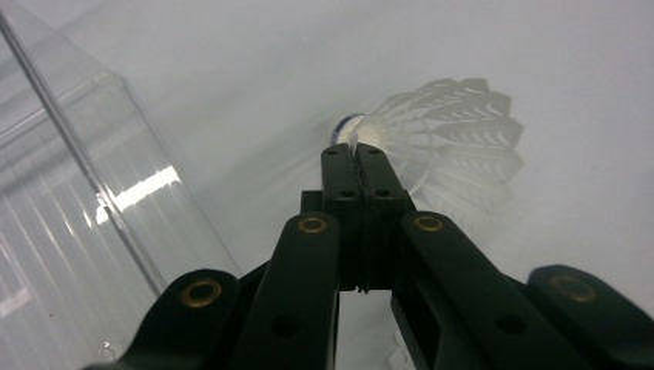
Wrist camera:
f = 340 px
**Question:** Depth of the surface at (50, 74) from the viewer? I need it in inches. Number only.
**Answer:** 7.1

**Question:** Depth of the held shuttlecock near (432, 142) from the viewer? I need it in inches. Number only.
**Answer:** 6.6

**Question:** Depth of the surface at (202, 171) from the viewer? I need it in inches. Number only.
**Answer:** 6.8

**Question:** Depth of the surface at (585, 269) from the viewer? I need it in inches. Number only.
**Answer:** 6.5

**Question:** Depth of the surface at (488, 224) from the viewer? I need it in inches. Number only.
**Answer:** 6.6

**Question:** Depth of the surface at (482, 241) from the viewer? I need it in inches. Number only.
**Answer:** 6.6

